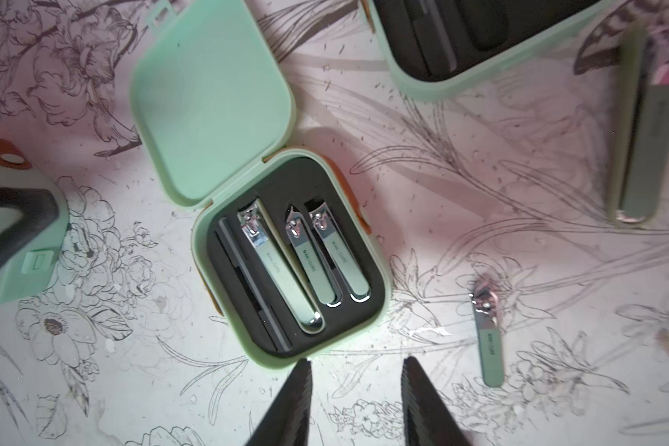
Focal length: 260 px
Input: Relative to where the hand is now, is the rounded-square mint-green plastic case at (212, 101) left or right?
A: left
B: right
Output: A
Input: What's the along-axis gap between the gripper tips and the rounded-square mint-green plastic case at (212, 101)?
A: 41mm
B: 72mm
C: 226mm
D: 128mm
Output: D
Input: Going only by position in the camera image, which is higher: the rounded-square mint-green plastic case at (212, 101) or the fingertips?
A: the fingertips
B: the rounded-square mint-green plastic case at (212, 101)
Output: B
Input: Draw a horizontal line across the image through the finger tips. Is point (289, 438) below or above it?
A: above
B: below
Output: B
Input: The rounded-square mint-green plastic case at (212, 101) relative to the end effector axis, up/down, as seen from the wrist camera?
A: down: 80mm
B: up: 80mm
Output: B
